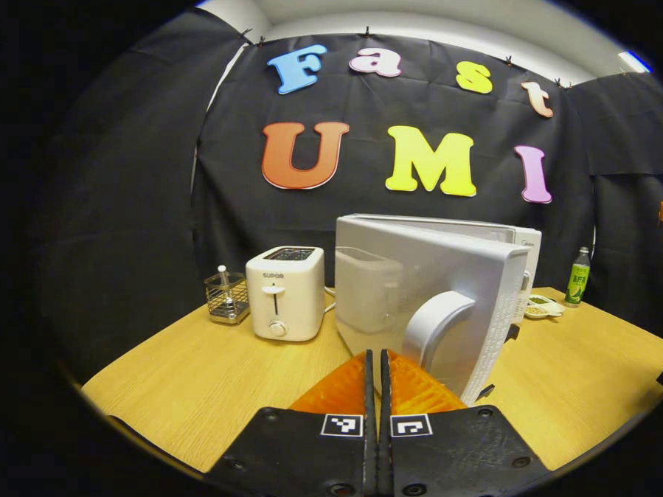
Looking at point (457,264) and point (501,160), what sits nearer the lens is point (457,264).
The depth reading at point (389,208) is 811 millimetres.
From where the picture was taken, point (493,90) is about 676 millimetres away.
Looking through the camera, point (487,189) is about 739 millimetres away.
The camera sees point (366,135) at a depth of 795 millimetres.
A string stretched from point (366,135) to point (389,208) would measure 336 millimetres.
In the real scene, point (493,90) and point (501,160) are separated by 464 millimetres, point to point.
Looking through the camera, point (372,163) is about 803 millimetres away.
